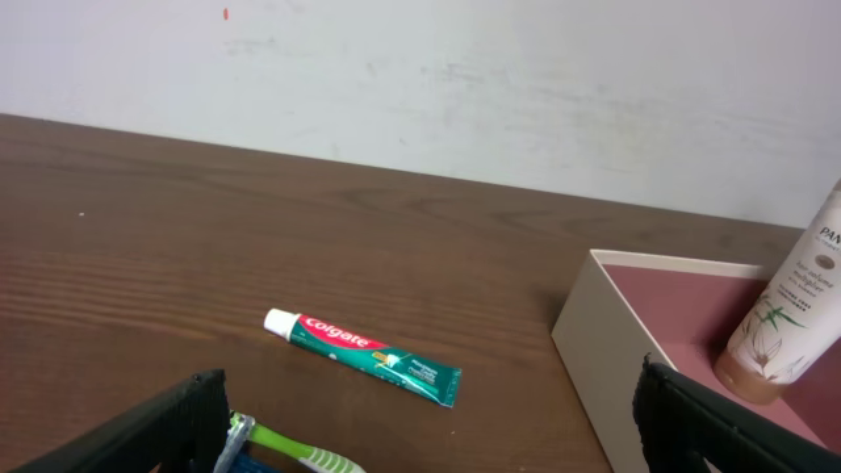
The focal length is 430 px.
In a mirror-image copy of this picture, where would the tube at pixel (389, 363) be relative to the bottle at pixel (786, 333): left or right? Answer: right
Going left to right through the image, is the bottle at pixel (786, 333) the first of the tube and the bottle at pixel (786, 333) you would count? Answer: no
